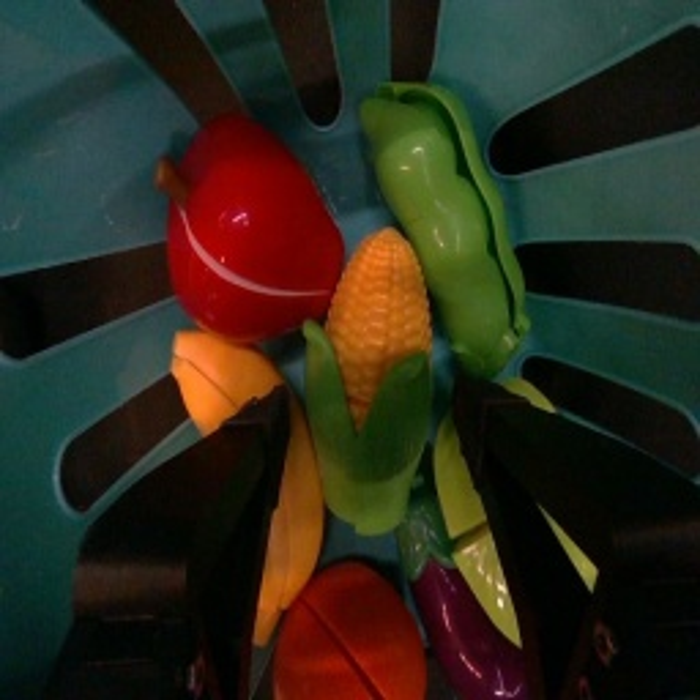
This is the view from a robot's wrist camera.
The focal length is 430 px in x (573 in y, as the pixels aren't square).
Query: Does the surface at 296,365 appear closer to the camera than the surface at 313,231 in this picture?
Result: no
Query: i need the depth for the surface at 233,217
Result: 4.9 in
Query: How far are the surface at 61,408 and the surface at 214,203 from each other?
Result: 2.3 in
